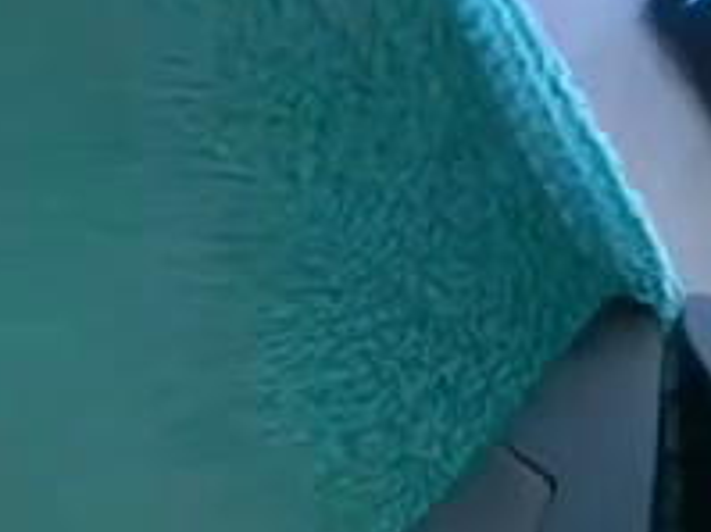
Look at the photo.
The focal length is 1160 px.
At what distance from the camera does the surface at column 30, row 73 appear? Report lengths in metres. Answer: Looks like 0.146m.
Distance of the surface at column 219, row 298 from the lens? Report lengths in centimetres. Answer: The camera is 13.9cm from the surface at column 219, row 298.
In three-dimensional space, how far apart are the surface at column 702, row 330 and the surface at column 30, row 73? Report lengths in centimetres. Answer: That's roughly 9.0cm.
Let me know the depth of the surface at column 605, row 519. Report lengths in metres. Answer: Roughly 0.065m from the viewpoint.
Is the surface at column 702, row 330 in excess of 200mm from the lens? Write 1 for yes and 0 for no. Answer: 0
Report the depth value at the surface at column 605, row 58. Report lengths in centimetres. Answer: I'd estimate 250.6cm.
